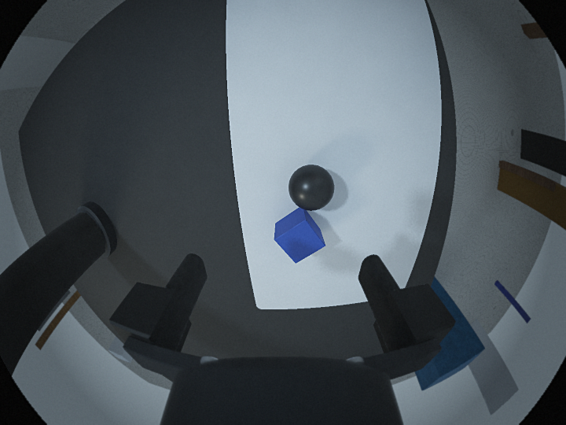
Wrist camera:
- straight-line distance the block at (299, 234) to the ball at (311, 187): 0.045 m
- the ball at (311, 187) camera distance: 0.148 m
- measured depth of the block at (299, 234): 0.171 m
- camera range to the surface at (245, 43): 0.132 m
